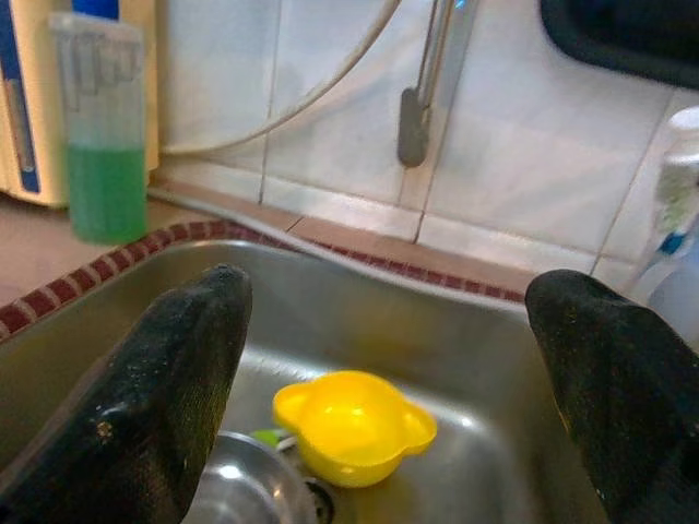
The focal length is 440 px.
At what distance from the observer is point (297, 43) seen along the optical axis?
44.4 cm

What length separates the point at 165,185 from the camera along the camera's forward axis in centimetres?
50.7

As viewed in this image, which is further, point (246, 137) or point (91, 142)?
point (246, 137)

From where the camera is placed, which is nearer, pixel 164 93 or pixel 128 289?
pixel 128 289

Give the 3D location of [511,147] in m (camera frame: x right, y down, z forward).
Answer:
(0.164, -0.110, 0.438)

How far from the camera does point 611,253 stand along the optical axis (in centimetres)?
45.3

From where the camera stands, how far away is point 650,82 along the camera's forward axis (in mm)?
393

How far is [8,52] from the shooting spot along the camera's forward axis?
0.318m

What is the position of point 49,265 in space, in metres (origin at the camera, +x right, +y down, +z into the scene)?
(-0.226, 0.006, 0.330)

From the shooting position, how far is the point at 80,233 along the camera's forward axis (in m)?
0.365

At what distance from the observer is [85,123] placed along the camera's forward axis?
32.3 centimetres

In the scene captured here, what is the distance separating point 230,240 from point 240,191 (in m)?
0.102

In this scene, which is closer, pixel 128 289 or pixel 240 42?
pixel 128 289

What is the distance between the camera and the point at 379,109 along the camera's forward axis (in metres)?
0.450

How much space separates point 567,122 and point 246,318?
0.424 meters

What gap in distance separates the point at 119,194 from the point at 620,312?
0.369 meters

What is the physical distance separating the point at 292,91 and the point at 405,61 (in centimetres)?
12.2

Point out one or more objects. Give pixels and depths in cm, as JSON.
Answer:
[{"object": "yellow bowl", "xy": [353, 424], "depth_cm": 40.2}]
